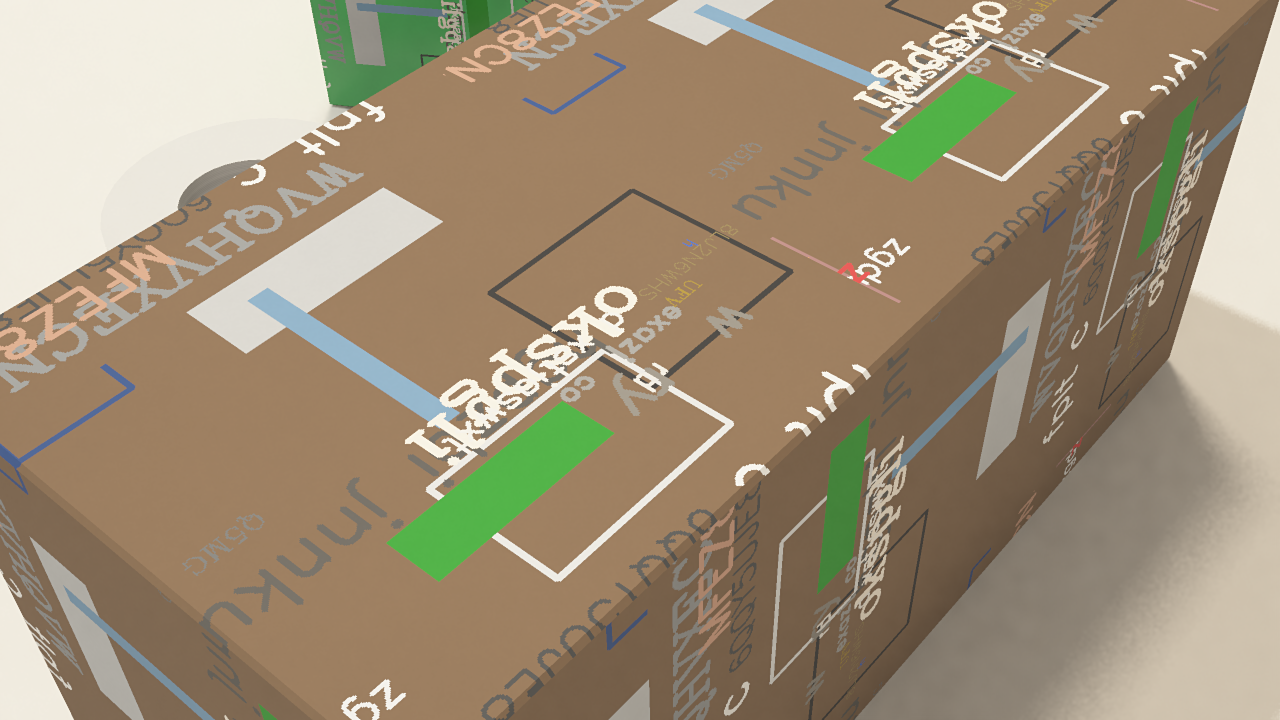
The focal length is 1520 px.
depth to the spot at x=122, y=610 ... 202 mm
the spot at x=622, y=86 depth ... 259 mm
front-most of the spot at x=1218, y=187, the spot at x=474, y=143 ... the spot at x=474, y=143
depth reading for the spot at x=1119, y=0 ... 277 mm
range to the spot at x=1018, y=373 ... 261 mm
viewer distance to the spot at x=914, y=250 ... 226 mm
